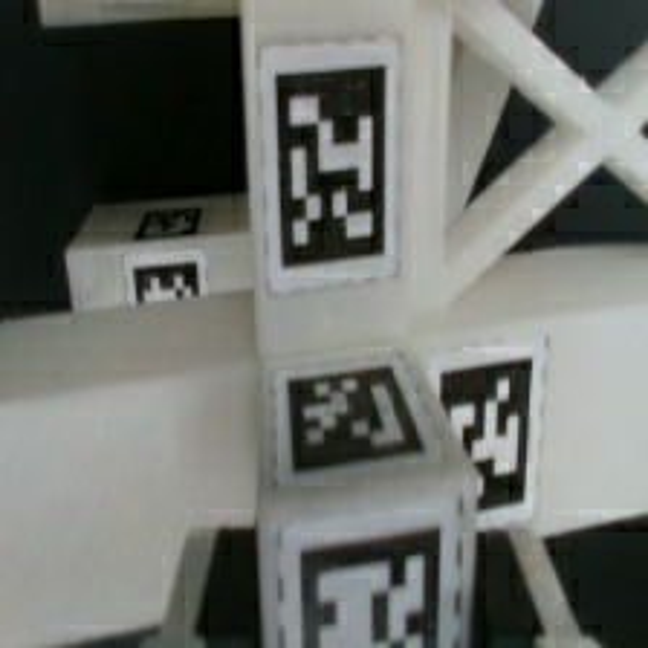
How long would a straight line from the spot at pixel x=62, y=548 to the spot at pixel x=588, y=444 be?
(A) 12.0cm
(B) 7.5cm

(A)

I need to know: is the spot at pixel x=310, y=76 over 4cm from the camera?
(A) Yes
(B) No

(A)

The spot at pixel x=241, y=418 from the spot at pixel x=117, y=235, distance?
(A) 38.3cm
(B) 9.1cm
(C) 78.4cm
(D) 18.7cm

(B)

